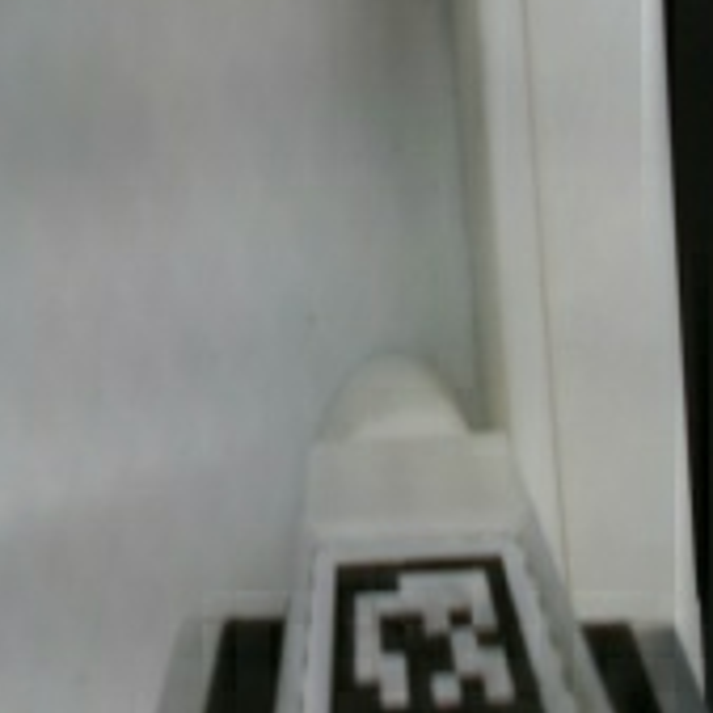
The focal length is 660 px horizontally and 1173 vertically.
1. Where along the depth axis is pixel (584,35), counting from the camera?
9.8 centimetres.
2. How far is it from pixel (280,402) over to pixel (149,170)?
3.5 centimetres.
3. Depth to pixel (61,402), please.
13.0 centimetres.
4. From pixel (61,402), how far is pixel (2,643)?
3.0 centimetres.
